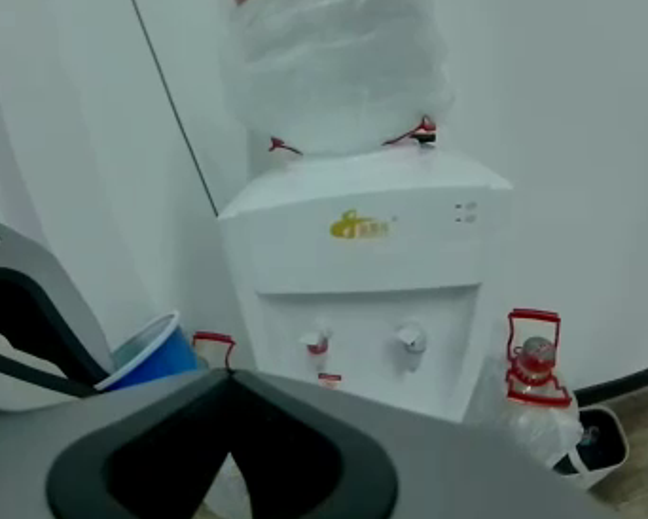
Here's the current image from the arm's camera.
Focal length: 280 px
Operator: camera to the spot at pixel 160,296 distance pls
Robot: Around 693 mm
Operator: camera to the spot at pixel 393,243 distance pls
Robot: Around 282 mm
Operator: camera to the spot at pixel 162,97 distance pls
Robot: Around 456 mm
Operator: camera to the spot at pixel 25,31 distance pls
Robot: Around 278 mm
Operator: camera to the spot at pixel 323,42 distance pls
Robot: Around 235 mm
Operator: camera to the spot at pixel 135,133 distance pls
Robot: Around 490 mm
